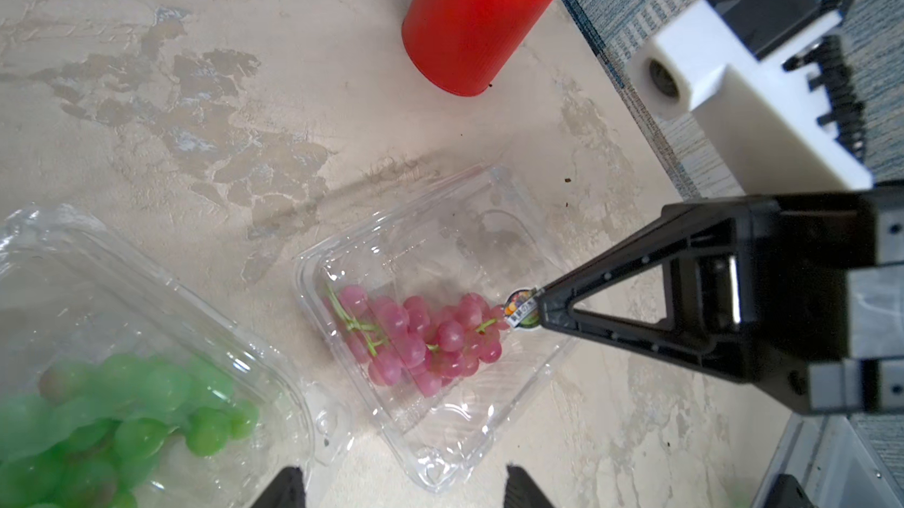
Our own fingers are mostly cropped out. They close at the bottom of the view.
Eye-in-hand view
**Question:** Needed: the hand-frame displacement taking the fingertips to the red cup @ column 471, row 27.
**Answer:** 5.6 cm right, 12.8 cm up, 30.3 cm forward

